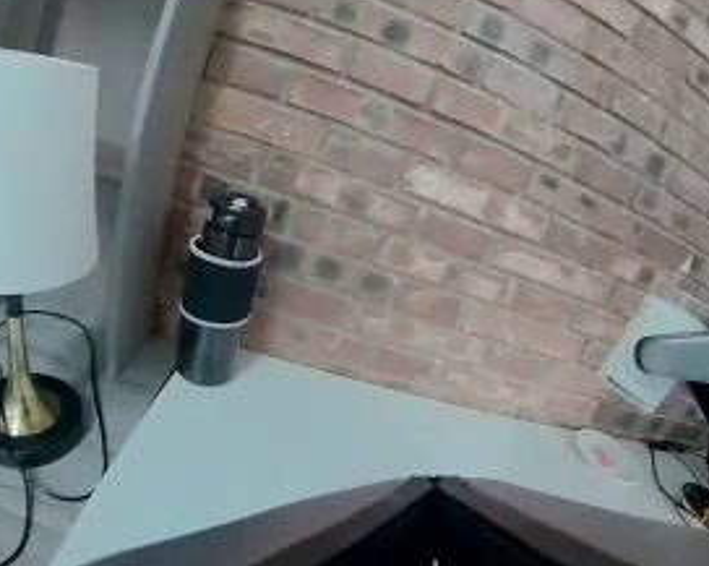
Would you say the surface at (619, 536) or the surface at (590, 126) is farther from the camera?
the surface at (590, 126)
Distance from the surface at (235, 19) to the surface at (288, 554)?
59.0 cm
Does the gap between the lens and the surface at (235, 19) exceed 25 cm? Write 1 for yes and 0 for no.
1
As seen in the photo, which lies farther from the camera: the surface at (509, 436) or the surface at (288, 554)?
the surface at (509, 436)
